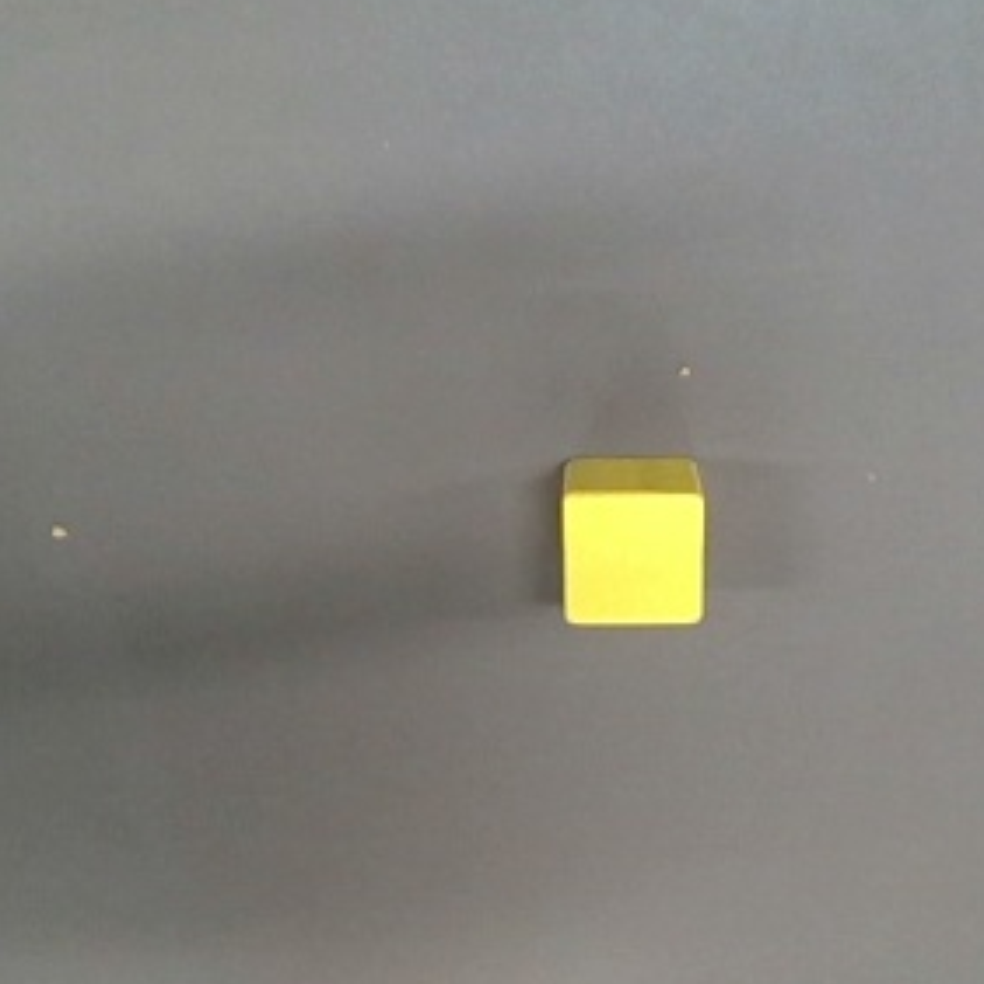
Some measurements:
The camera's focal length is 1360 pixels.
camera-to-yellow block distance (m): 0.48
breadth of the yellow block (m): 0.05
